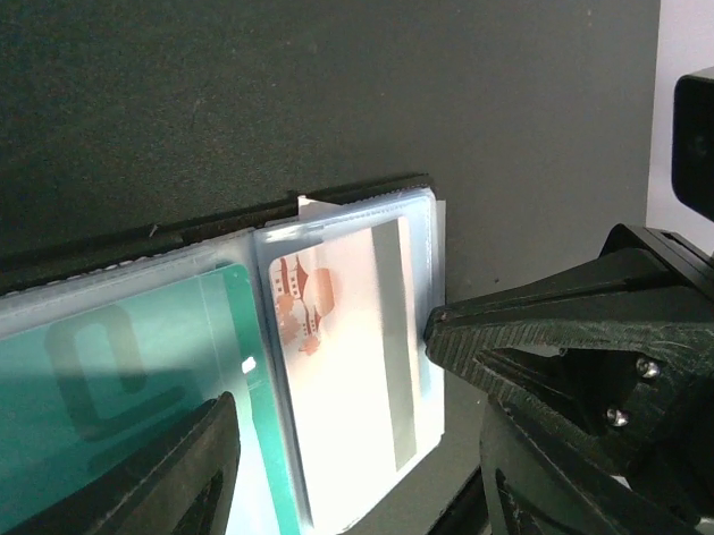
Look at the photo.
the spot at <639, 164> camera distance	46.1 centimeters
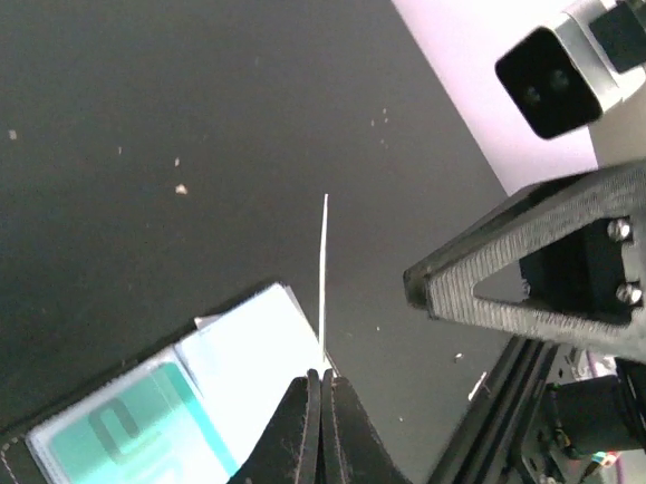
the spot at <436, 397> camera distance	31.8 centimeters
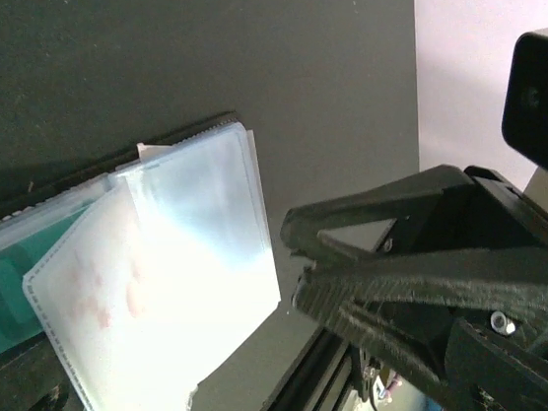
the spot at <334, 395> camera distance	31.7 centimeters
